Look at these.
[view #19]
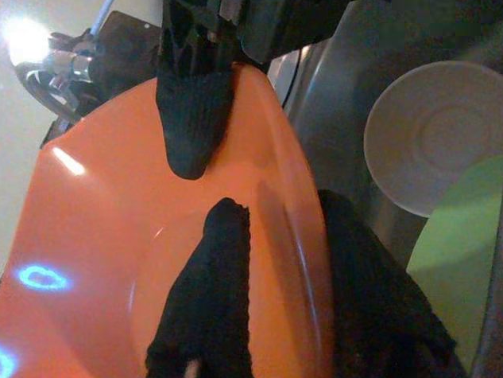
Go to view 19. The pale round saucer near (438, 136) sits 374 millimetres from the camera.
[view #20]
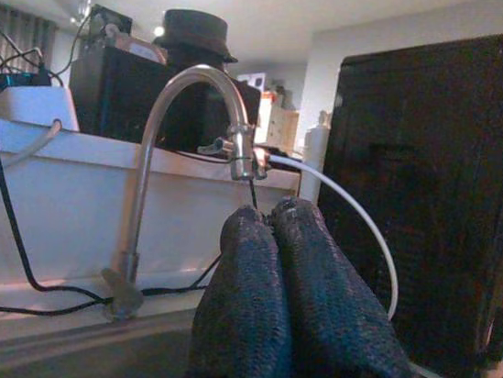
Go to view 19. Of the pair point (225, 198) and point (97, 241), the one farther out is point (97, 241).
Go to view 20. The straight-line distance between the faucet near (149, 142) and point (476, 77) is 432 millimetres.
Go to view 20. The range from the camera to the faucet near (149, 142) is 485 millimetres.
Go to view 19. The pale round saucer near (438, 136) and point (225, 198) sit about 367 millimetres from each other.
